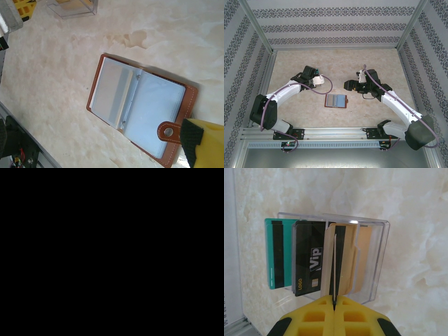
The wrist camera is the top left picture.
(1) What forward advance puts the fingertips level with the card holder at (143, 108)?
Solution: I'd say 11.9 centimetres.
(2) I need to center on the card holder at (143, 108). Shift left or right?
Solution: Right, as far as I can tell.
